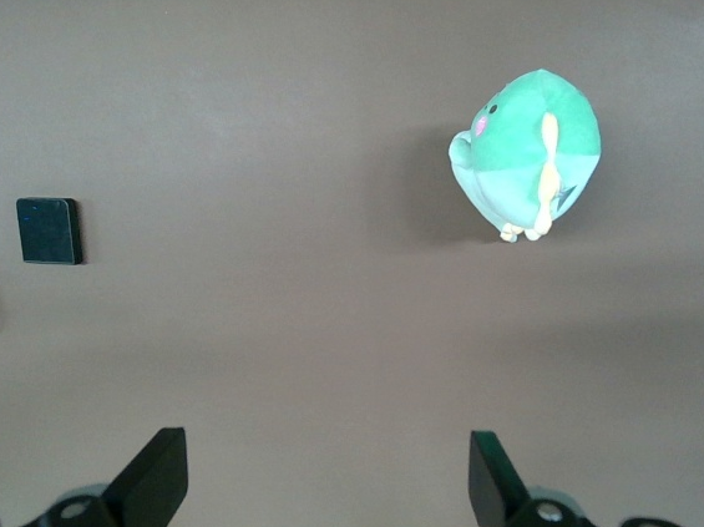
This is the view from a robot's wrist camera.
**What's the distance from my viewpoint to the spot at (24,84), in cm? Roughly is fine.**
60cm

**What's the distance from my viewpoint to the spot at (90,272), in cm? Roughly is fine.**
64cm

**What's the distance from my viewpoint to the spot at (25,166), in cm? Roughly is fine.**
62cm

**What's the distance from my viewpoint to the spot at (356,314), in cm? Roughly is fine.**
60cm

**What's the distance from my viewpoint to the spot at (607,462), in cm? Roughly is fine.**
59cm

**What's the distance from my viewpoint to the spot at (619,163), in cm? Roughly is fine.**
53cm

